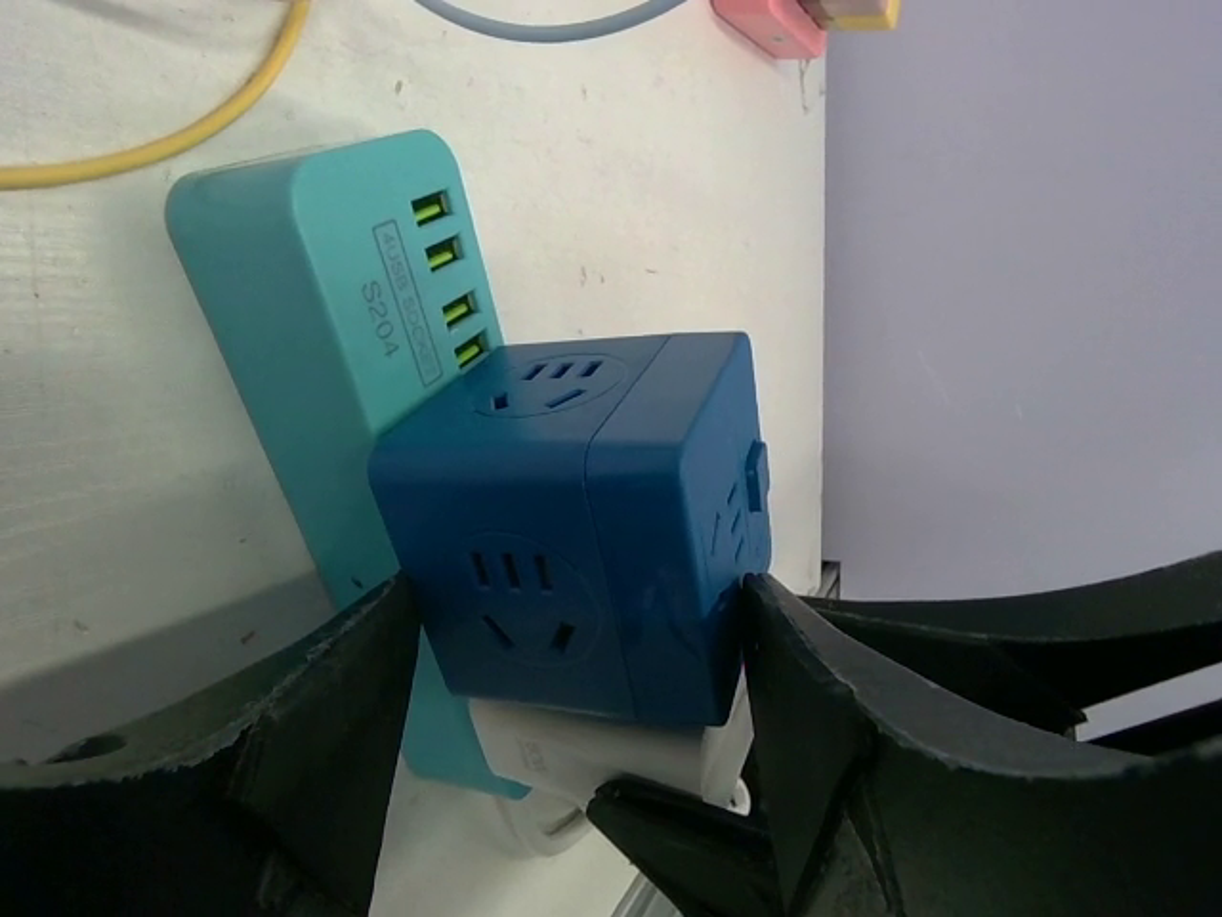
With the camera at the origin and axes x right, y down, z forward, what are the coordinates of the dark blue cube adapter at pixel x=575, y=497 in inches? (-0.3, 0.2, 4.6)
Give the position of the teal power strip in the camera frame (x right, y down, z forward), in inches. (-1.9, -1.4, 5.0)
